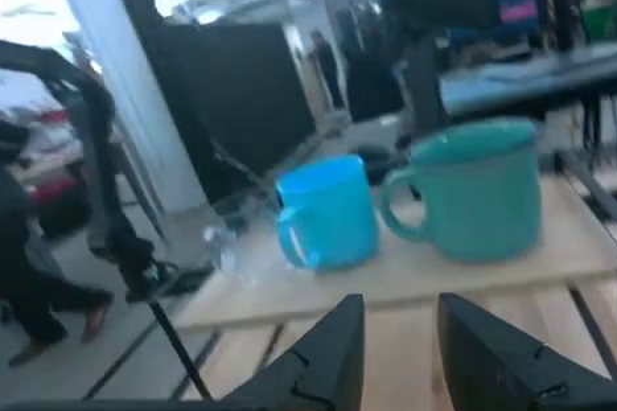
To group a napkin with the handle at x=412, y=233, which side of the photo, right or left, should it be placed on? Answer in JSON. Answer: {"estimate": "right"}
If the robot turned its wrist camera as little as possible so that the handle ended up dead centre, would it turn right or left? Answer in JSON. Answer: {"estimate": "right"}
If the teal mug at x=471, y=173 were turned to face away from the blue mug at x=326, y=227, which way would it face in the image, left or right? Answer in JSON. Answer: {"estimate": "right"}
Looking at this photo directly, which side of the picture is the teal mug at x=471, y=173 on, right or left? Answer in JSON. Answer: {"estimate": "right"}
